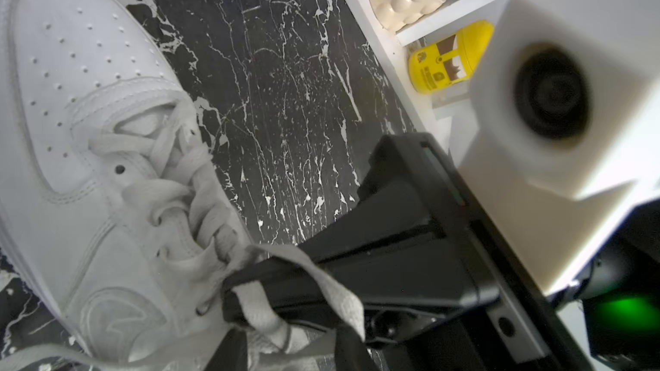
(1) Sweeping sideways from the photo's centre, which direction gets you to the edge without ever passing the sneaker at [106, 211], right or left? Format: JSON
Solution: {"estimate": "right"}
(2) For a person standing where the camera is and facing the same way, which hand, right or left, is nearer to the sneaker? Format: JSON
Solution: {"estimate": "left"}
